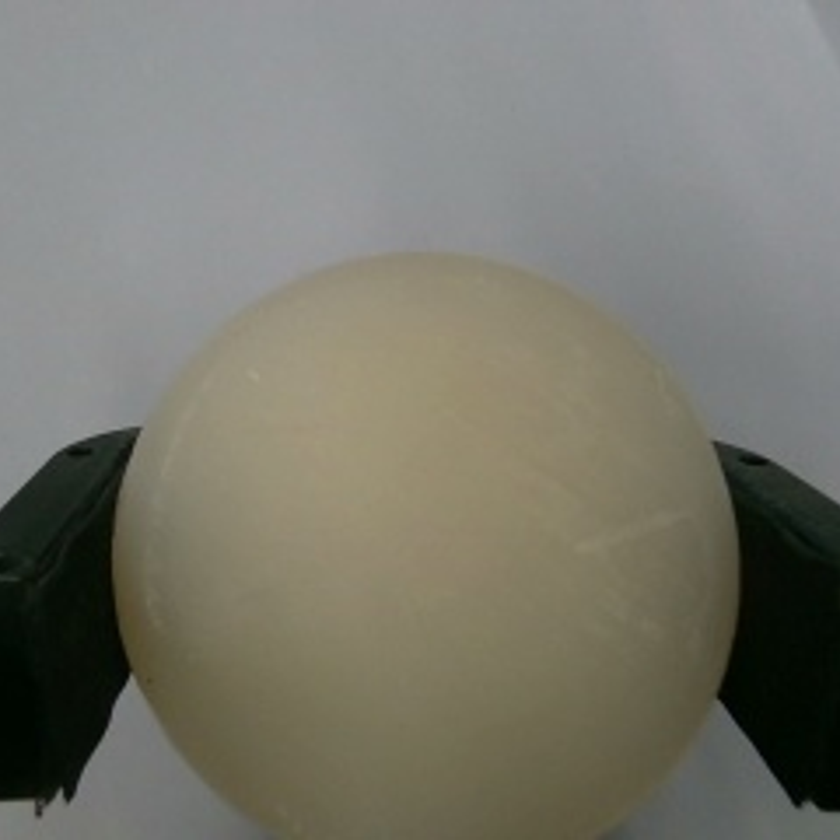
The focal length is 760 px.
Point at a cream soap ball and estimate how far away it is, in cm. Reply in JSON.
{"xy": [425, 547], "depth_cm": 7.0}
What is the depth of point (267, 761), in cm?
7.2
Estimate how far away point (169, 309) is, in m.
0.13
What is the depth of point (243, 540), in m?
0.07
